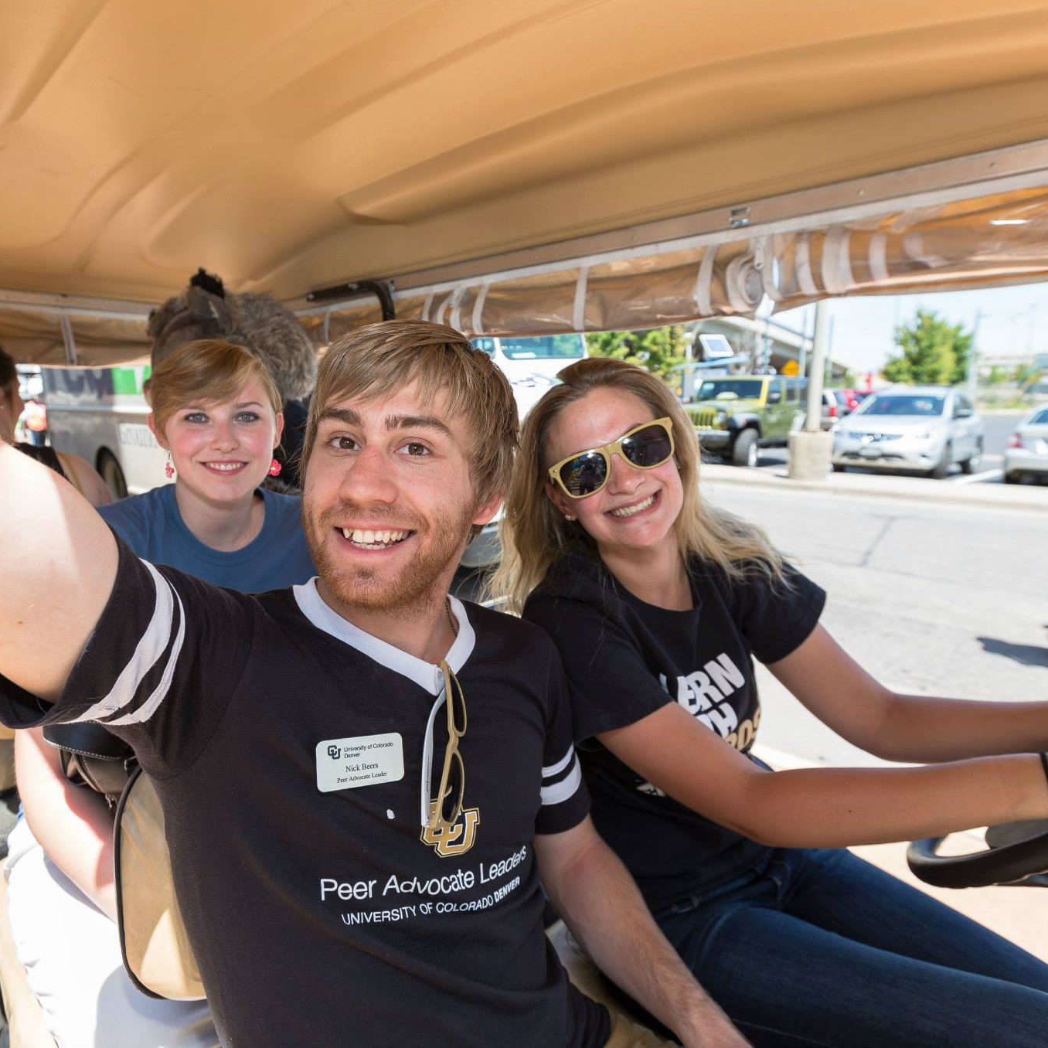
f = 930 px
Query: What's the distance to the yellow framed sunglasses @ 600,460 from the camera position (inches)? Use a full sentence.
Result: The camera sees the yellow framed sunglasses @ 600,460 at a depth of 43.2 in.
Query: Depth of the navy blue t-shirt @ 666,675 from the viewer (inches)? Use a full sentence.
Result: In camera coordinates, the navy blue t-shirt @ 666,675 has a depth of 41.8 in.
